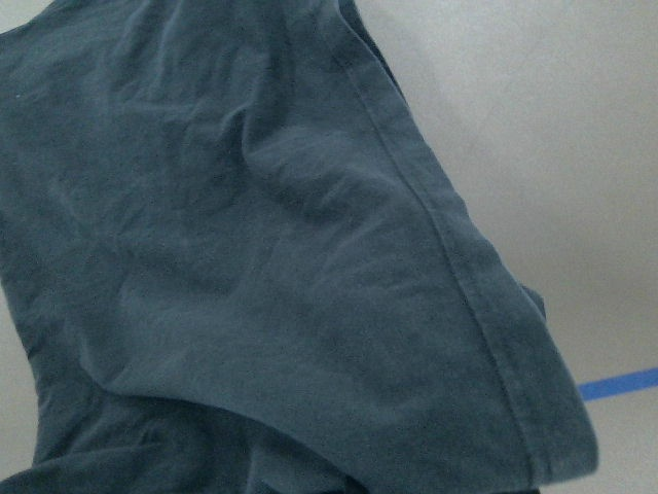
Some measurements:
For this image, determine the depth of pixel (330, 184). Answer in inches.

10 in

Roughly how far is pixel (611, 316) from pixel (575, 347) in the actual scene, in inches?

1 in

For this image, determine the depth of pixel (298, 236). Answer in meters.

0.26 m

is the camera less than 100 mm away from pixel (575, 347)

no

